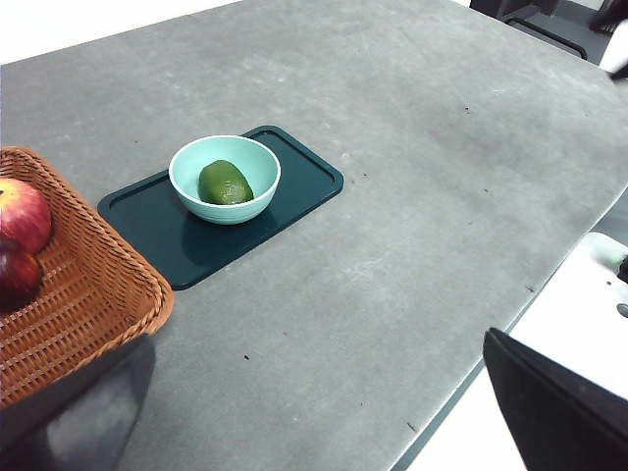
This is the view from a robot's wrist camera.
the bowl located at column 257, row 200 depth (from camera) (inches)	19
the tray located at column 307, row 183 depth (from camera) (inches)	23
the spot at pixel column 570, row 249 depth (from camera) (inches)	21
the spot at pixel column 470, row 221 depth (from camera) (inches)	22
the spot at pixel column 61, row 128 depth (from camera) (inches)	24
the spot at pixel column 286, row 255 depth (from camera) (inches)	20
